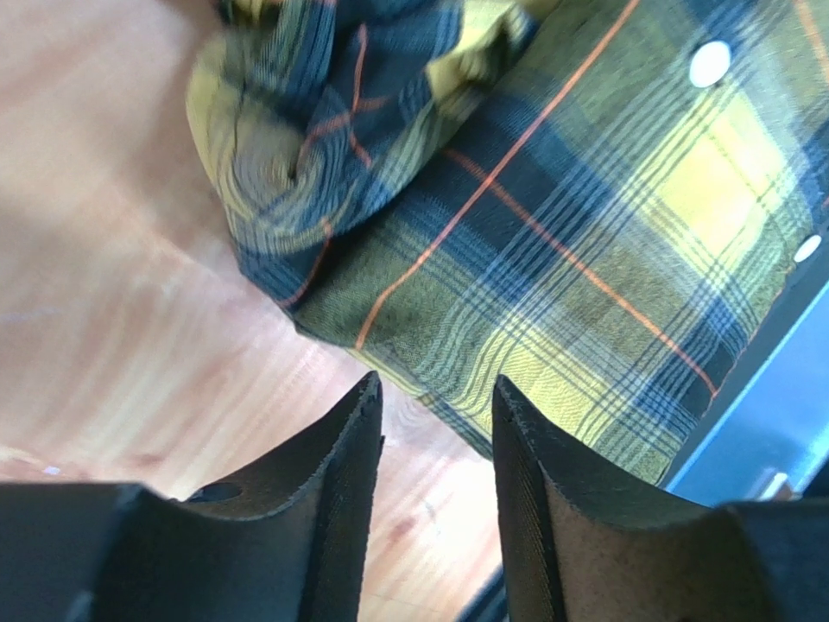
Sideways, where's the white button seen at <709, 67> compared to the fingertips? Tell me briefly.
Approximately 8.6 cm right.

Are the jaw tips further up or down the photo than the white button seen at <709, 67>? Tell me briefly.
The jaw tips are further down in the photo.

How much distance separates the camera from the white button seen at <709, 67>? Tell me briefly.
The depth is 17.6 cm.

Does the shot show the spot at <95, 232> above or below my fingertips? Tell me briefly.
In the shot, the spot at <95, 232> is above the fingertips.

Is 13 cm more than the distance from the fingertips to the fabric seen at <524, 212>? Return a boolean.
true

